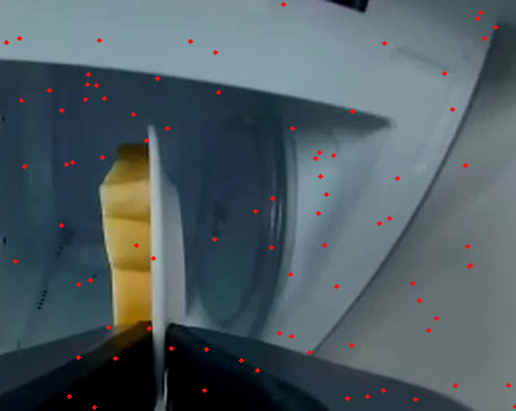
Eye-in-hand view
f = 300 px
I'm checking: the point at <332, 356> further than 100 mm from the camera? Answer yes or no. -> Yes
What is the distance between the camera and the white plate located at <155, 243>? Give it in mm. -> 105 mm, roughly.
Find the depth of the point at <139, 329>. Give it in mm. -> Looks like 98 mm.
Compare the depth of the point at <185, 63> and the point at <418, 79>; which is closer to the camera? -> The point at <185, 63> is closer to the camera.
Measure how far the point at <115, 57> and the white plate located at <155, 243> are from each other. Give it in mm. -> That's roughly 68 mm.
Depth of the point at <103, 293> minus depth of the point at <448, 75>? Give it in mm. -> Around 235 mm, I think.
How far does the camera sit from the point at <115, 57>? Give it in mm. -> 59 mm.
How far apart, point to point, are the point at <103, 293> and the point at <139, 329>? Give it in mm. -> Around 272 mm, point to point.
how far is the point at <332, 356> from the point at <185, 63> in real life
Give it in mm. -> About 186 mm.
